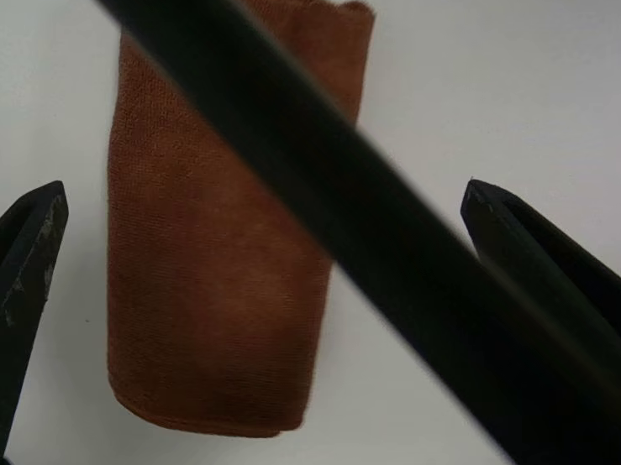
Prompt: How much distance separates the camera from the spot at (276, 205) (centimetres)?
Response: approximately 20.2 cm

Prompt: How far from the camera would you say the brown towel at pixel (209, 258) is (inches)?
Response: approximately 8.0 in

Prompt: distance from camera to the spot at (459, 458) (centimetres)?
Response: approximately 29.2 cm

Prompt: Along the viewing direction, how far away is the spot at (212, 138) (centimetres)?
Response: approximately 18.9 cm

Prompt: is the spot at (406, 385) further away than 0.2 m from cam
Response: yes

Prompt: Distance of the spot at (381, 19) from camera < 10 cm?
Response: no

